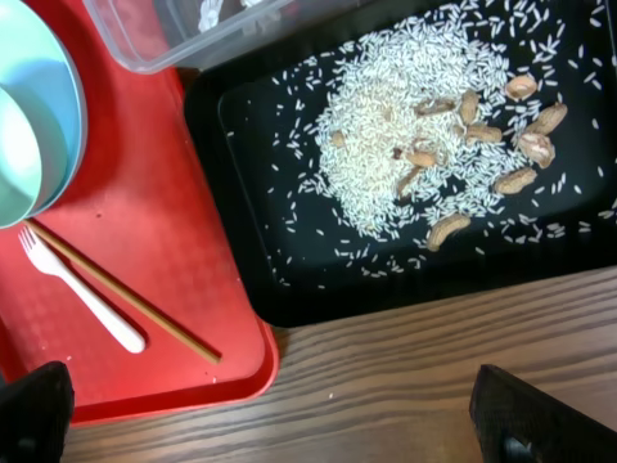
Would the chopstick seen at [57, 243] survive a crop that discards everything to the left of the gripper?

no

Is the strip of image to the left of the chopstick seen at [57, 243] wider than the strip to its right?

no

